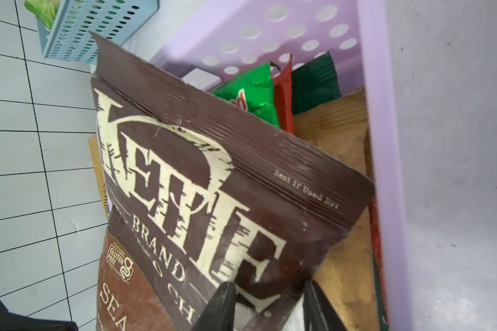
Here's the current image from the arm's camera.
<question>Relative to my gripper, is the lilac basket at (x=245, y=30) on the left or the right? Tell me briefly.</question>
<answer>Hmm, left.</answer>
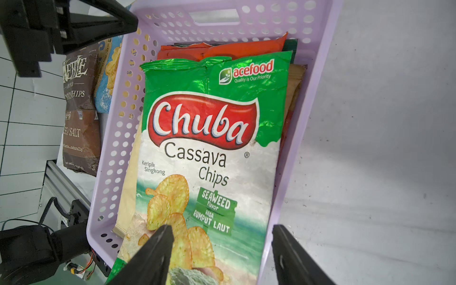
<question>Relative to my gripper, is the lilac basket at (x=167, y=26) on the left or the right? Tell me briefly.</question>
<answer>Hmm, left.</answer>
